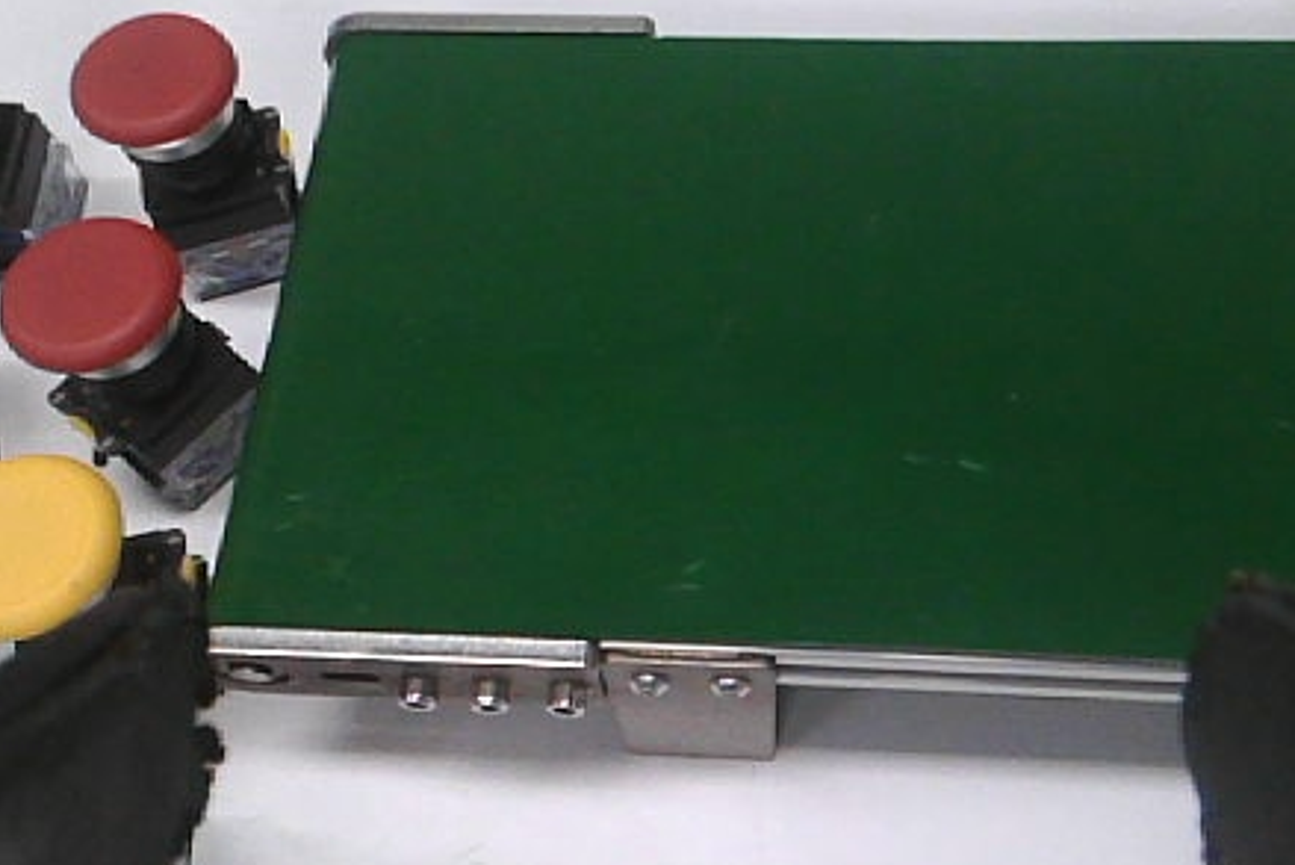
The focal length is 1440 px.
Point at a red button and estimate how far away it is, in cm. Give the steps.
Pixel: (92, 293)
Endpoints: (1, 296), (178, 296)
Size in the image = 178 − 1 = 177 px
True size ≈ 3.7 cm
Distance = focal length × true size / size in the image = 1440 × 3.7 / 177 = 30.1 cm
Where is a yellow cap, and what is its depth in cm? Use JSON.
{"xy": [28, 532], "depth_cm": 28.0}
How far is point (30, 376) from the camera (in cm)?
38.3
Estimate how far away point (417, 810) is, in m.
0.33
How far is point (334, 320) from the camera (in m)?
0.31
